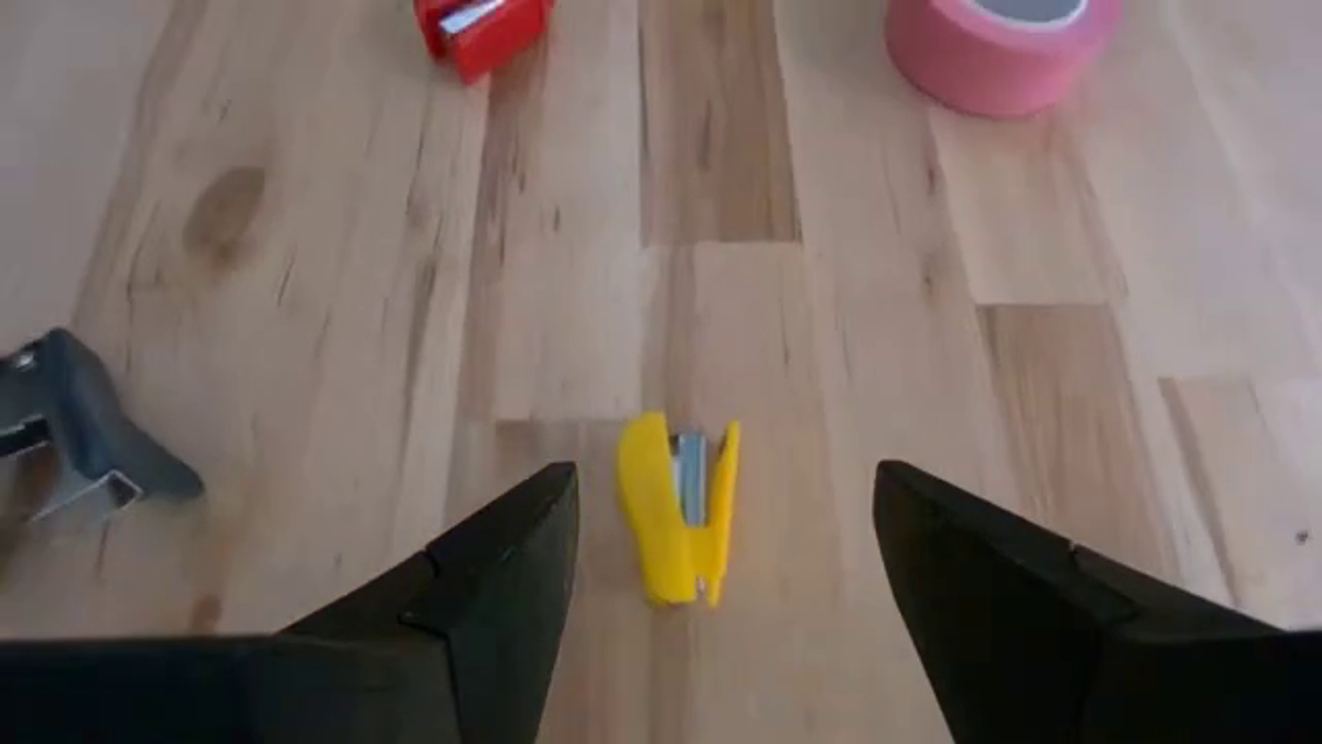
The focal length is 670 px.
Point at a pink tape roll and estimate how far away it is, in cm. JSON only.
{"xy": [1000, 42], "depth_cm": 19.1}
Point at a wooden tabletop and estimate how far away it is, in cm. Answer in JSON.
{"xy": [829, 414], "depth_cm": 16.3}
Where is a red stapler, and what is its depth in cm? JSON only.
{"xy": [480, 32], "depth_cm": 18.8}
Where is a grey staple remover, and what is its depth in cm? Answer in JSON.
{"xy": [75, 447], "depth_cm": 12.9}
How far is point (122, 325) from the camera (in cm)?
16.1
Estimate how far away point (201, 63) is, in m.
0.196
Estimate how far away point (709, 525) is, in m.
0.138
